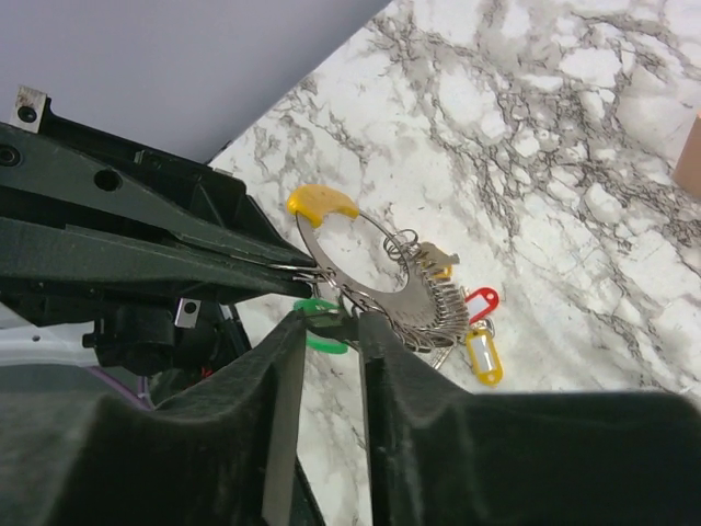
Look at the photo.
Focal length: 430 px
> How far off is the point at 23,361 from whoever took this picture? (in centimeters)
36.0 cm
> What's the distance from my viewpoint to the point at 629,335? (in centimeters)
33.2 cm
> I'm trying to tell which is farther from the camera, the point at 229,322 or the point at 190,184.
the point at 229,322
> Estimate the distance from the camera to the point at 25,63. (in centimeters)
46.7 cm
